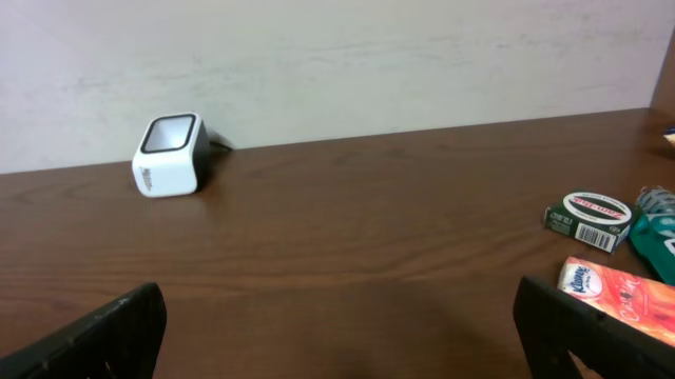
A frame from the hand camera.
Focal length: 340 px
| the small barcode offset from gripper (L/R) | Right 9.6 inches |
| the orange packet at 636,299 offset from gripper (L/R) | Right 8.7 inches |
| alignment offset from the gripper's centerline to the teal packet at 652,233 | Right 11.1 inches and down 3.6 inches |
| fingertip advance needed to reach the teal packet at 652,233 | 7.4 inches |
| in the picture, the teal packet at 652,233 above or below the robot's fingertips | Above |
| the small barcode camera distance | 12.9 inches |
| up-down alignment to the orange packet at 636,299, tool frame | Down 4.2 inches |
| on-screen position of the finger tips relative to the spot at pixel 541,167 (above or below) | Below |
